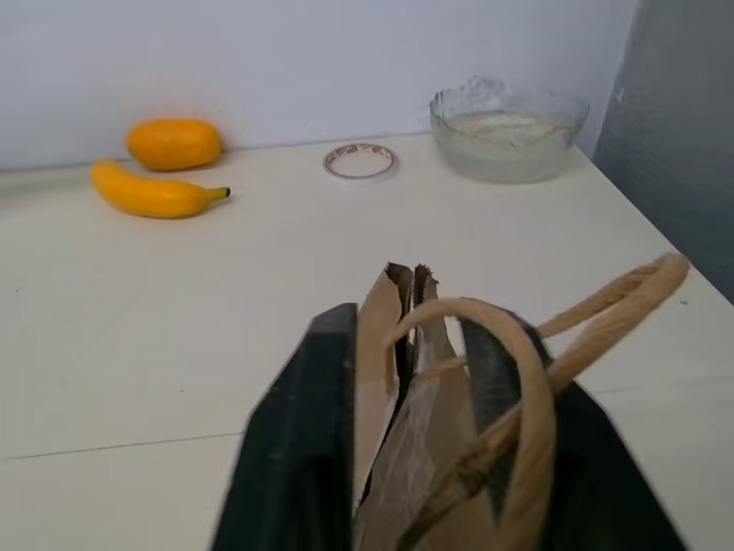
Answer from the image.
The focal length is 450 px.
- Order the spot at pixel 626,216 and the spot at pixel 478,56 by distance to the camera: which is closest?
- The spot at pixel 626,216 is closest.
- Depth of the spot at pixel 601,53 from the viewer?
- 52.6 centimetres, roughly.
- How far from the camera would you say the spot at pixel 428,85 is?
- The spot at pixel 428,85 sits about 54.8 centimetres away.
- Report the depth value at the spot at pixel 76,442.
- Maybe 28.3 centimetres.
